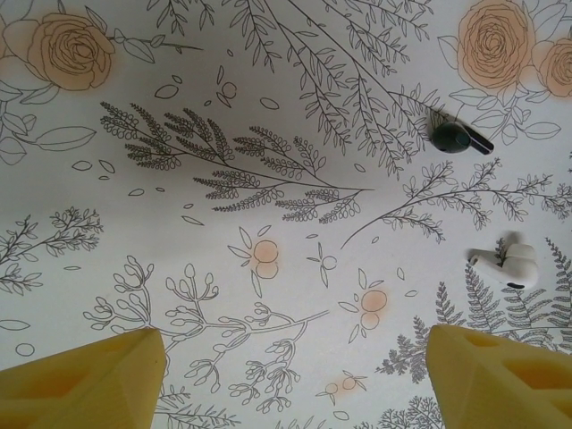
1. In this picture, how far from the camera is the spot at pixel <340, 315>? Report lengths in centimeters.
16.3 cm
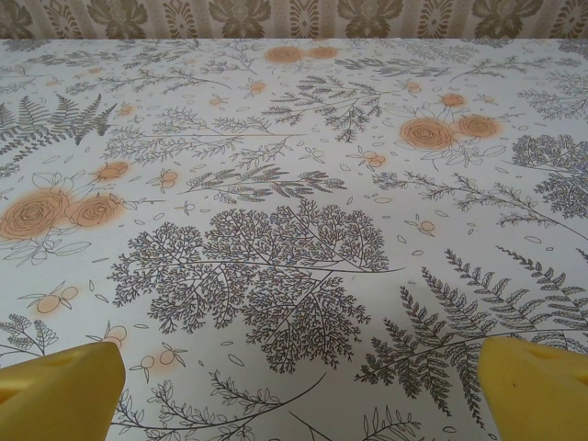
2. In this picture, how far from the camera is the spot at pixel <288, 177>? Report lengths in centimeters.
24.8 cm
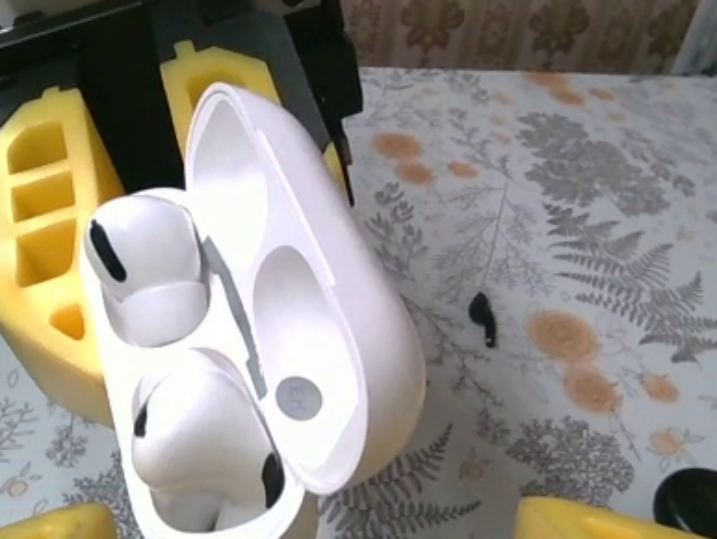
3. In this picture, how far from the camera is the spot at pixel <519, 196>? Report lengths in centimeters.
53.6 cm
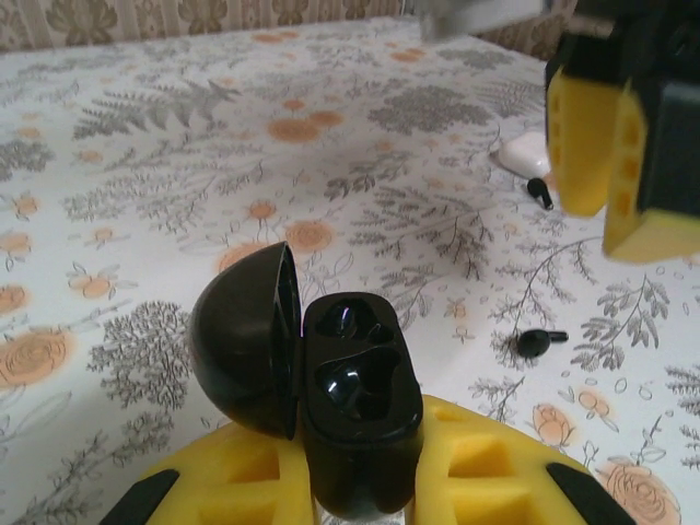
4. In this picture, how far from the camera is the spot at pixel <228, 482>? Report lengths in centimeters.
6.8 cm
